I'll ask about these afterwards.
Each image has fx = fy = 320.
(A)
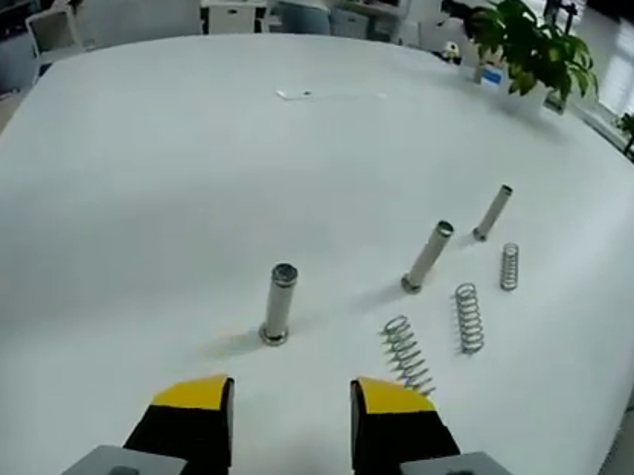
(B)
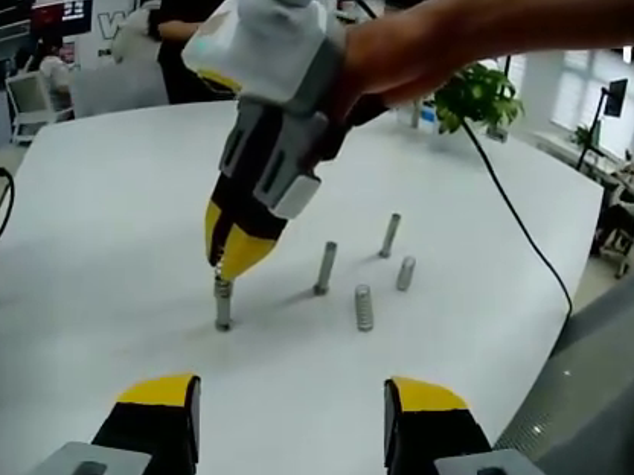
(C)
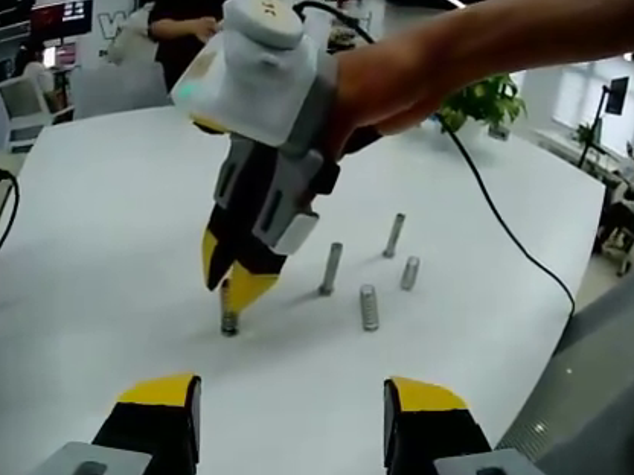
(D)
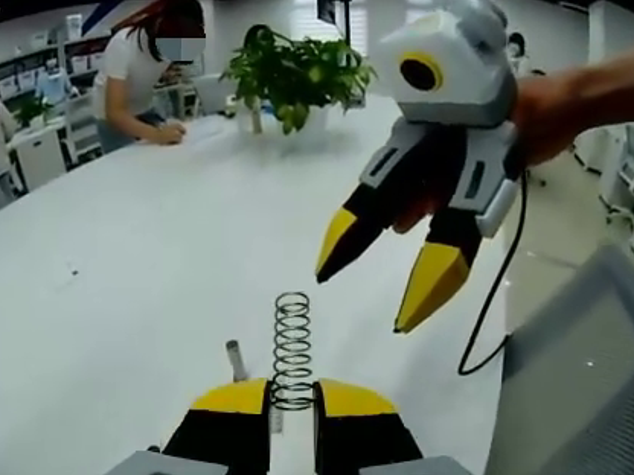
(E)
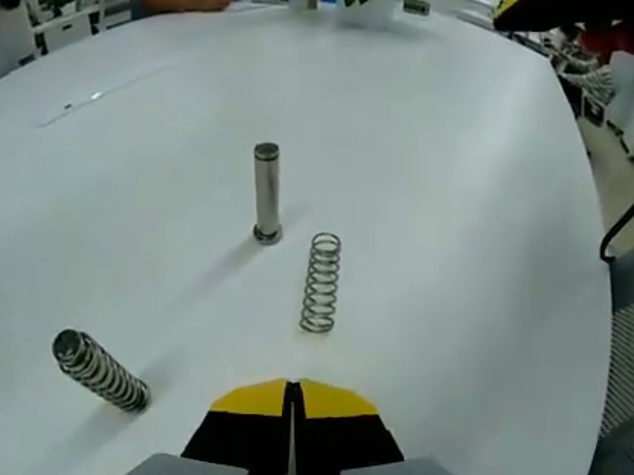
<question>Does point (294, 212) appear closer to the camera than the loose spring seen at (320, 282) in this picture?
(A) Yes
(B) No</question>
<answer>B</answer>
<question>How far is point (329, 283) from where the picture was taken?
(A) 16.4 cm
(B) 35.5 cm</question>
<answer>A</answer>
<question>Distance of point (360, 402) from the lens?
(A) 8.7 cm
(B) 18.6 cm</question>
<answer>A</answer>
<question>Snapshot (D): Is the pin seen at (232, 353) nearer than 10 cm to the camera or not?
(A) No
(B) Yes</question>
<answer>A</answer>
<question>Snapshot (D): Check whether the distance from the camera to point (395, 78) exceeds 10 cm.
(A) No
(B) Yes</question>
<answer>B</answer>
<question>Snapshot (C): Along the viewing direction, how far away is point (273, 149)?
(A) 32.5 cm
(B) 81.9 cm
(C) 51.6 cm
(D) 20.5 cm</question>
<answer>D</answer>
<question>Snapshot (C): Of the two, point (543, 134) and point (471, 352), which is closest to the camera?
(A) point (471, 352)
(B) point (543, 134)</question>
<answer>A</answer>
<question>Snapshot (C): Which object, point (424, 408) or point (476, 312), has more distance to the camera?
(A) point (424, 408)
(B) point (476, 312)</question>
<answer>B</answer>
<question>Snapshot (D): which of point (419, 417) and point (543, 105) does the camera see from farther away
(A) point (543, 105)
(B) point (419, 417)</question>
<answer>B</answer>
